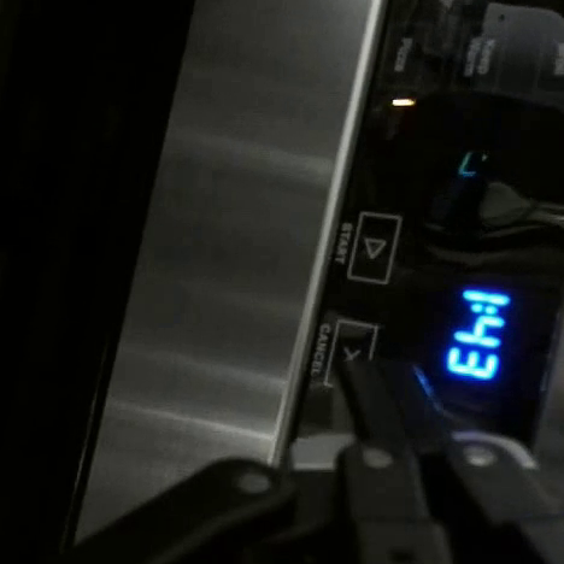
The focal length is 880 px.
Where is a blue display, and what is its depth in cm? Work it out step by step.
Position in the image: (471, 363)
Edge pixels: (469, 378), (486, 290)
Span in the image = sqrt((486 - 469)^2 + (378 - 290)^2) = 90 px
Real span ≈ 2.3 cm
Distance = focal length * real span / span in the image = 880 * 2.3 / 90 = 22.5 cm
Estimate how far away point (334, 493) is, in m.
0.12
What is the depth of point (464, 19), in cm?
23.9
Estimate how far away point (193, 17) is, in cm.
28.0
